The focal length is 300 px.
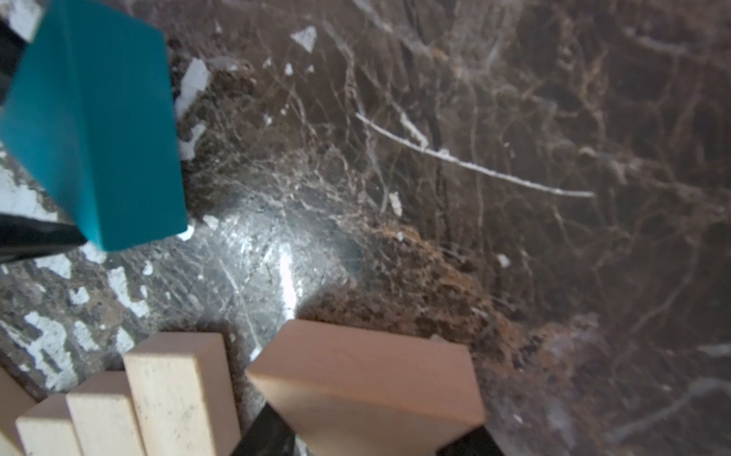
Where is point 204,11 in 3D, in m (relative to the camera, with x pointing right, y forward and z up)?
(-0.048, 0.088, 0.060)

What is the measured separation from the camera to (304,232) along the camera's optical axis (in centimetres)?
9.6

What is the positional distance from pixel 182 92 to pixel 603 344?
0.14 m

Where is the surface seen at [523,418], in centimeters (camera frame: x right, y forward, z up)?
(4.9, 9.5, -5.6)

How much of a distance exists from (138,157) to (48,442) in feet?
0.40

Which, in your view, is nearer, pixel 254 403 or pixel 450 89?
pixel 450 89

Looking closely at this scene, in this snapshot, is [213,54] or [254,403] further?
[254,403]

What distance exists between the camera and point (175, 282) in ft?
0.36

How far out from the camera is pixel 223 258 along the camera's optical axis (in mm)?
103

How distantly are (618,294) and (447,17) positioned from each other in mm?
83

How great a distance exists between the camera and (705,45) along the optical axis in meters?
0.07

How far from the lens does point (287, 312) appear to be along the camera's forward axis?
0.10 meters

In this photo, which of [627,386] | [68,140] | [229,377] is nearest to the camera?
[68,140]

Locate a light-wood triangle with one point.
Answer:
(368,392)

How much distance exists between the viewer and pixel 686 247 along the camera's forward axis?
0.255ft

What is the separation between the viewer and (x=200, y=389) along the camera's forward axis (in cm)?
9.8

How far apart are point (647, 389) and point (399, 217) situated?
84 mm

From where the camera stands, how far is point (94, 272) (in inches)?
4.50
